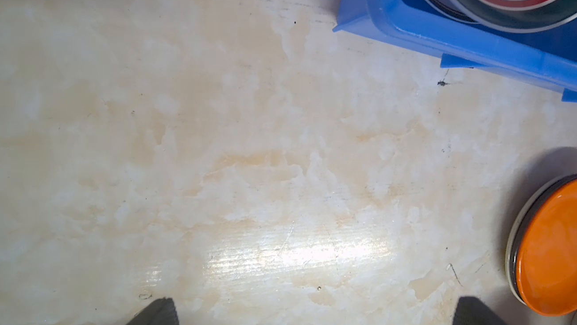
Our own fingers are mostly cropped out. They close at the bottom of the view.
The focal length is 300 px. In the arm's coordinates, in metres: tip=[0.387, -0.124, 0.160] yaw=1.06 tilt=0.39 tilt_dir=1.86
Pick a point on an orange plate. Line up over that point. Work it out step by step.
Orange plate: at (572, 244)
Where the gripper would land: (257, 181)
Offset right in the image ≈ 0.353 m
Offset up in the image ≈ -0.099 m
Image right, in the arm's axes = (cos(yaw), sin(yaw)) = (cos(1.06), sin(1.06)) = (0.489, 0.872)
Image up, in the arm's axes = (-sin(yaw), cos(yaw)) = (-0.872, 0.489)
Move = offset right × image right + offset up × image up = 0.353 × (0.489, 0.872) + (-0.099) × (-0.872, 0.489) = (0.259, 0.259) m
Target = tip + move = (0.387, -0.124) + (0.259, 0.259) = (0.646, 0.135) m
Distance to move = √(0.259² + 0.259²) = 0.366 m
Lined up already (within 0.02 m)? 0.366 ≥ 0.02, so no
